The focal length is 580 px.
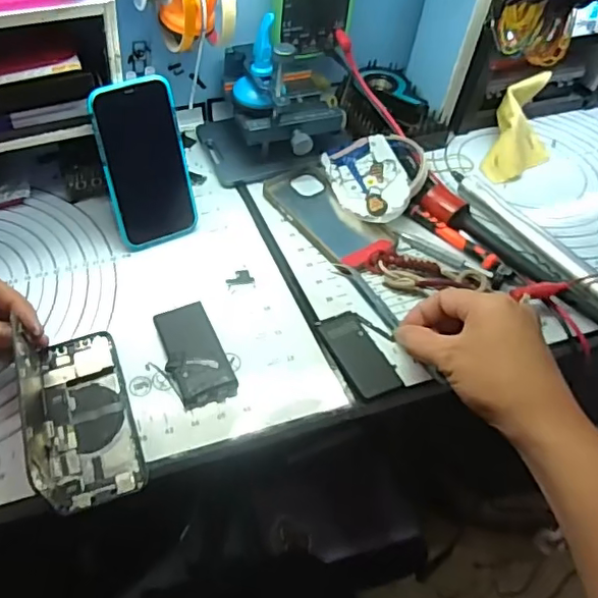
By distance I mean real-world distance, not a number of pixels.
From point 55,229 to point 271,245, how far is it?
208 mm

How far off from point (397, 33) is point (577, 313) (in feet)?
1.17

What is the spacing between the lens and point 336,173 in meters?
0.60

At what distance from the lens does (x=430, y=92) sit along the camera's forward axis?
0.66 metres

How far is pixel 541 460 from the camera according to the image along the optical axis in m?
0.39

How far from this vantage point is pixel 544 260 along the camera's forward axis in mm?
561

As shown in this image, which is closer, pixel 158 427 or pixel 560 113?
pixel 158 427

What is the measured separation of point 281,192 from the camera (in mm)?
587

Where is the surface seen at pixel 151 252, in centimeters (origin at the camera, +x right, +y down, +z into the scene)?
(-13.7, -4.4, 52.0)

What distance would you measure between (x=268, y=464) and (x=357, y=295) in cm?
44.7

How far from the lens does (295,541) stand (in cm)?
85.4

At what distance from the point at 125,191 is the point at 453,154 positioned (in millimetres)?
366

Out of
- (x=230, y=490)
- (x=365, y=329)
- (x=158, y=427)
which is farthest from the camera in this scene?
(x=230, y=490)

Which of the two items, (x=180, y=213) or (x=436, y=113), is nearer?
(x=180, y=213)

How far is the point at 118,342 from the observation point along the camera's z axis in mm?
456

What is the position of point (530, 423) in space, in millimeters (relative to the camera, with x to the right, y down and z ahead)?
(132, 69, 392)

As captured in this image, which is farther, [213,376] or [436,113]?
[436,113]

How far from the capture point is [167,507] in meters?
0.80

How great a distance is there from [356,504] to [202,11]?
717 mm

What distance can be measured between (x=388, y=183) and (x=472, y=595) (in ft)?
1.95

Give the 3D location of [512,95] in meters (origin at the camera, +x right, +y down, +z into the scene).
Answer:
(0.229, -0.227, 0.661)

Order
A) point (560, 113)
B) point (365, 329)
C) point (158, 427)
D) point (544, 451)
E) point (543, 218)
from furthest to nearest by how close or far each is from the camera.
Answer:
point (560, 113)
point (543, 218)
point (365, 329)
point (158, 427)
point (544, 451)

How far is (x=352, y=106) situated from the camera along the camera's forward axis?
64.8 cm
